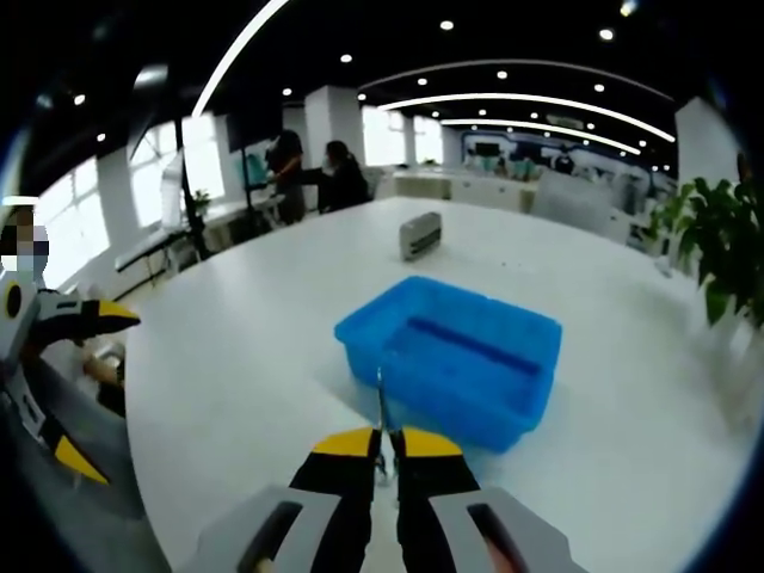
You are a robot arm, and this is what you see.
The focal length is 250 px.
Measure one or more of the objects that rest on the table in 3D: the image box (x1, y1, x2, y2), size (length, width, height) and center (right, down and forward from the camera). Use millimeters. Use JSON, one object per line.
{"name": "blue plastic bin", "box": [334, 277, 562, 451], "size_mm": [171, 121, 51], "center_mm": [64, 58, 207]}

